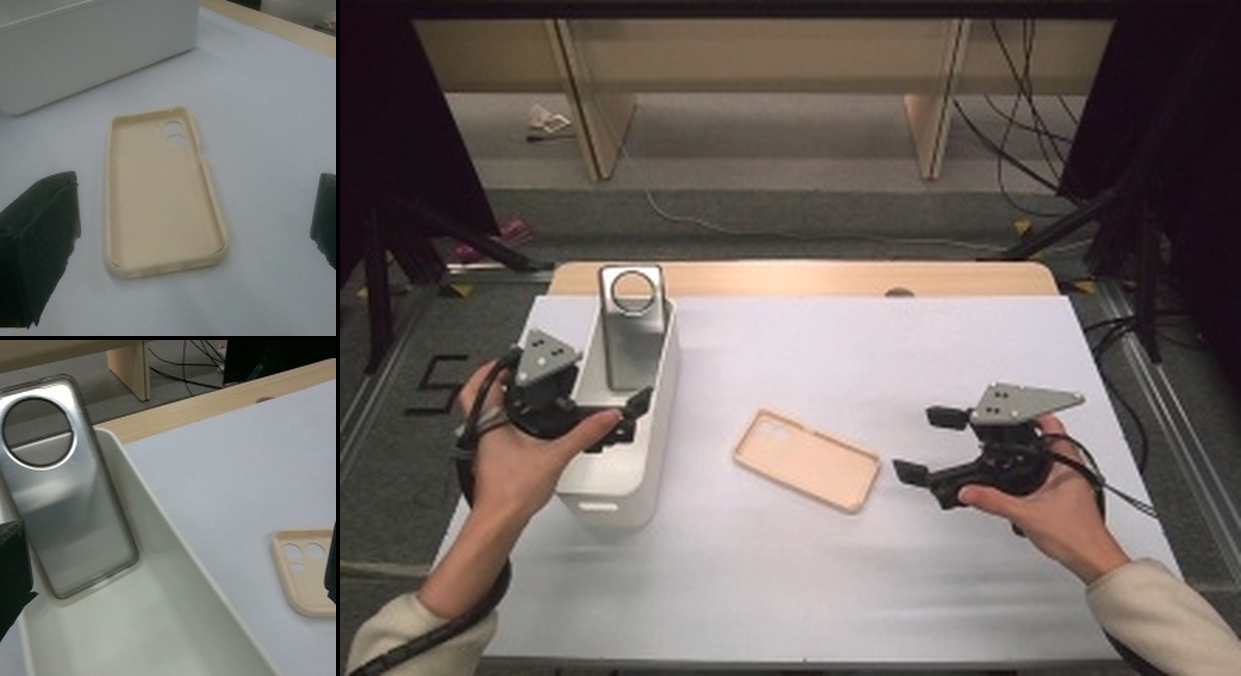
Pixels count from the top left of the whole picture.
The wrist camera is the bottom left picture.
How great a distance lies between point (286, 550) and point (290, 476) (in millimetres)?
109

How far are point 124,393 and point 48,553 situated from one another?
181.8 cm

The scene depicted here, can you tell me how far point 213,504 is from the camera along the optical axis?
32.3cm

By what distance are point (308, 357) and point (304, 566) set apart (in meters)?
1.35

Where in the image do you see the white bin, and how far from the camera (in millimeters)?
(186, 571), 181 millimeters

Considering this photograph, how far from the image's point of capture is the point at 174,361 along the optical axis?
7.172 feet

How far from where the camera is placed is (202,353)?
225.6cm

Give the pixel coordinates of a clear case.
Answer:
[56, 487]

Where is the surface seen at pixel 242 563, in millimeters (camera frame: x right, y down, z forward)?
(66, 49, 275)

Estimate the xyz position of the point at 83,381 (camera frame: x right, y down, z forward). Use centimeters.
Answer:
(-57.0, -85.1, 201.2)

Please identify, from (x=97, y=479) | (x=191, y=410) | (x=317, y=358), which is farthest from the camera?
(x=317, y=358)

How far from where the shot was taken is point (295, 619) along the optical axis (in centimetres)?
24.0

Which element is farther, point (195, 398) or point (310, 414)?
point (195, 398)

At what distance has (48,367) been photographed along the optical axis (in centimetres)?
218.3

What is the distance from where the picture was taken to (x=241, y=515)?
1.028ft

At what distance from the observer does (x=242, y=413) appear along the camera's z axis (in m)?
0.45

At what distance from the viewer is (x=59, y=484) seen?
9.31 inches

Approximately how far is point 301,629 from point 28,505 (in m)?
0.23

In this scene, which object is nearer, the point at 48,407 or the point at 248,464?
the point at 248,464
